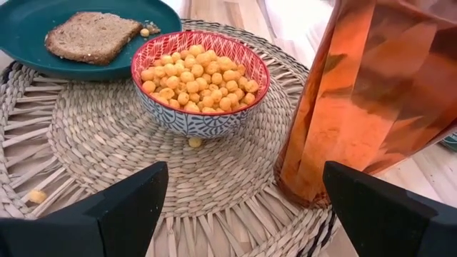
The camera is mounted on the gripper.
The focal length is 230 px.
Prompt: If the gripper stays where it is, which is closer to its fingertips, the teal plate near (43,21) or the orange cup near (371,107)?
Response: The orange cup

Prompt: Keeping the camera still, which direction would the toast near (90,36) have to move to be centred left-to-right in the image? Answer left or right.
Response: Right

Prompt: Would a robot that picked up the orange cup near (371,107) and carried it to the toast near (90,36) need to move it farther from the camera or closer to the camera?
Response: Farther

